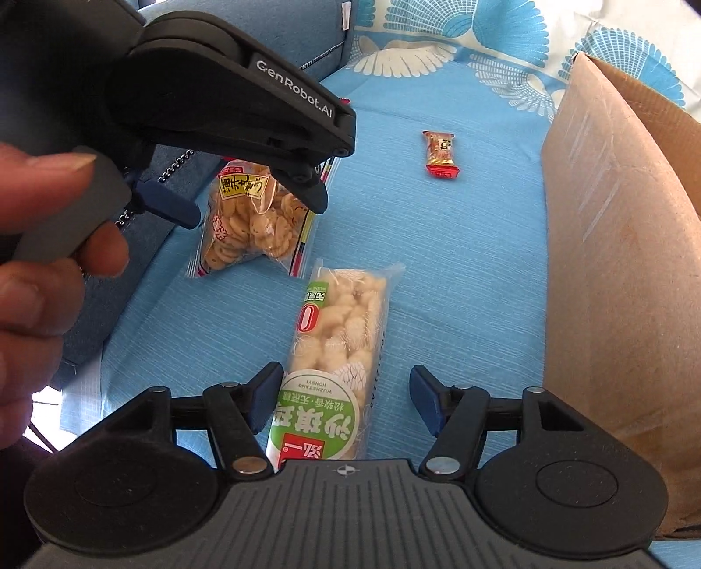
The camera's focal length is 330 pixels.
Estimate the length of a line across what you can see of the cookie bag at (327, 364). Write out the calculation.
Actual size ~ 3.7 cm
Opposite edges: (289, 356), (377, 375)
Size in the image = sqrt((377 - 289)**2 + (375 - 356)**2) = 90 px
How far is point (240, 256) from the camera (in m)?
0.201
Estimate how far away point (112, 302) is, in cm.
18.2
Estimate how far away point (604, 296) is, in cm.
11.9
